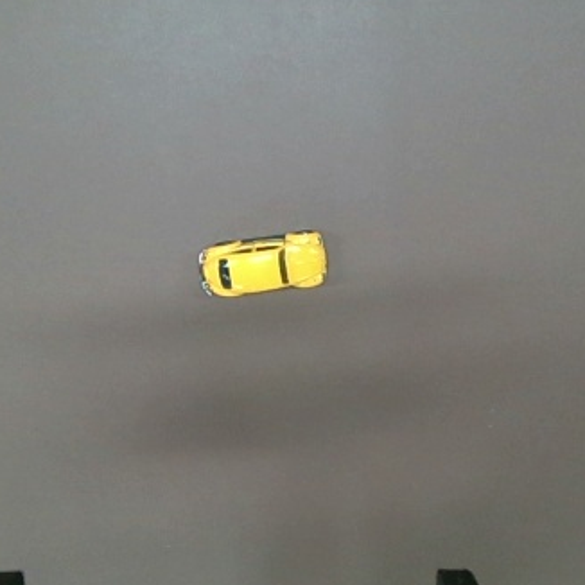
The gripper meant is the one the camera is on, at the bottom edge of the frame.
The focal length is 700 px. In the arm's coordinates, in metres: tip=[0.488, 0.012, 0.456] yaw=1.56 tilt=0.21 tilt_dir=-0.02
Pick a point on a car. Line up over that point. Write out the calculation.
Car: at (262, 264)
Spot straight below the gripper: (265, 231)
Offset right in the picture ≈ -0.002 m
Offset up in the picture ≈ -0.021 m
Picture right, in the arm's axes = (cos(yaw), sin(yaw)) = (cos(1.56), sin(1.56)) = (0.011, 1.000)
Picture up, in the arm's axes = (-sin(yaw), cos(yaw)) = (-1.000, 0.011)
Move = offset right · picture right + offset up · picture up = -0.002 · (0.011, 1.000) + (-0.021) · (-1.000, 0.011) = (0.021, -0.002) m
New position = tip + move = (0.488, 0.012) + (0.021, -0.002) = (0.509, 0.010) m
Distance to move = √(0.021² + (-0.002)²) = 0.021 m
Already lined up (within 0.02 m)? 0.021 ≥ 0.02, so no
